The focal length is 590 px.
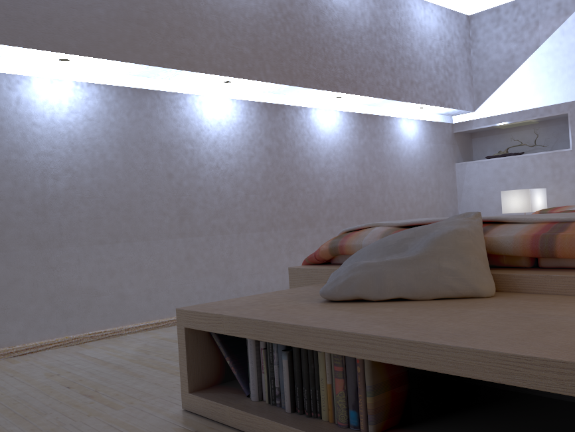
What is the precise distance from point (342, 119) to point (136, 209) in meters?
1.77

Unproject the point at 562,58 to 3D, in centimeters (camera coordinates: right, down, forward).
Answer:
(211, -121, 447)

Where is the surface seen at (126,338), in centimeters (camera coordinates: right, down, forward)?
(-81, 62, 299)

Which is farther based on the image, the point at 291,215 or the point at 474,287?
the point at 291,215

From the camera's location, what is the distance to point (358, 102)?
14.1 feet

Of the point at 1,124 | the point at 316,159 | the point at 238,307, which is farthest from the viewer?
the point at 316,159

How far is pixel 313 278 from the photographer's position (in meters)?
2.26

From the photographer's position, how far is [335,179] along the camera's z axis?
420 centimetres

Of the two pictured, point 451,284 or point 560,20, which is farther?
point 560,20

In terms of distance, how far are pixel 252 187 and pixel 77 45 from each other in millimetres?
1344

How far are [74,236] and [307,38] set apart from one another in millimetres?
1893

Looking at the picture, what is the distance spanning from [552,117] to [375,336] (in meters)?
4.15

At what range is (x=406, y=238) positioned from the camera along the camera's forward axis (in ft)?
5.87

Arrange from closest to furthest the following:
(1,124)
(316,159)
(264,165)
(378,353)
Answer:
1. (378,353)
2. (1,124)
3. (264,165)
4. (316,159)

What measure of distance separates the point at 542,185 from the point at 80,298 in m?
3.54

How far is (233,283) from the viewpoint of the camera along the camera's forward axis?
11.7ft

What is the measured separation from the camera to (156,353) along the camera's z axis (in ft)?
8.48

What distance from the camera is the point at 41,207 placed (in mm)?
2854

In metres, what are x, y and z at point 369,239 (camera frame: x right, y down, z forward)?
(0.30, 0.09, 2.16)

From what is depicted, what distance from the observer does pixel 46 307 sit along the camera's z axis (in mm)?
2848

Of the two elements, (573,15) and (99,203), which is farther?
(573,15)

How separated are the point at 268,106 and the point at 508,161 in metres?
2.22

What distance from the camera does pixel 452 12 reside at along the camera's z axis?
16.0 feet
